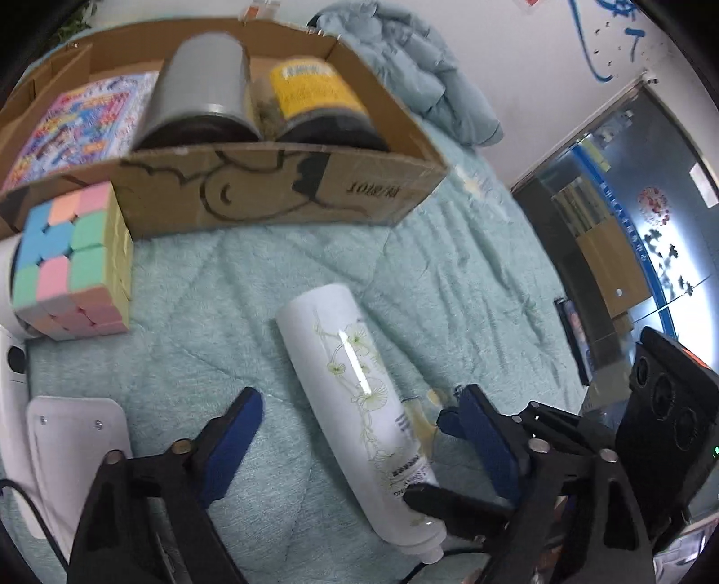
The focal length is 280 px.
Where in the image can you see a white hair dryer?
(59, 449)

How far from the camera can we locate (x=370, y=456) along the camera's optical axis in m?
0.116

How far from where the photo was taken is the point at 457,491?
6.40 inches

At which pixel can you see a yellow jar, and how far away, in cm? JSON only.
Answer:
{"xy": [315, 99], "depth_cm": 12.9}

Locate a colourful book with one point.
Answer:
[77,121]

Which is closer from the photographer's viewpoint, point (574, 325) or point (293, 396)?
point (293, 396)

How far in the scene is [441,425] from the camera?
152mm

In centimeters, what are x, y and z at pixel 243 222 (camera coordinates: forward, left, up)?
(16.1, 7.5, 5.8)

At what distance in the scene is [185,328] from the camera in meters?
0.128

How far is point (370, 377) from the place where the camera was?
0.126 m

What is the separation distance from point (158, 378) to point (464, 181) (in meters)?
0.455

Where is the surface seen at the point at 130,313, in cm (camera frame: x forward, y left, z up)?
(11.3, 12.5, -0.1)

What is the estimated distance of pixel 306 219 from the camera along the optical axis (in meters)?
0.187

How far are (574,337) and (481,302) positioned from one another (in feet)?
0.920

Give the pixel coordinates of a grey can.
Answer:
(202, 95)

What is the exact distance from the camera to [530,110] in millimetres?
1094

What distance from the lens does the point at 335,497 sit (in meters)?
0.128

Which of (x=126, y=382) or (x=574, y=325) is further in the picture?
(x=574, y=325)

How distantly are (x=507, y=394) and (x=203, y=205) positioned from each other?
28.4 cm

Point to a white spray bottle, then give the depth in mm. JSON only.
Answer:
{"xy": [360, 404], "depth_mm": 120}

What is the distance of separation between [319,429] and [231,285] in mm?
97

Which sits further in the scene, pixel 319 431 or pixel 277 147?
pixel 319 431

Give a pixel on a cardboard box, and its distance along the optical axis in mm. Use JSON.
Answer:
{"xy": [270, 189], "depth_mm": 142}
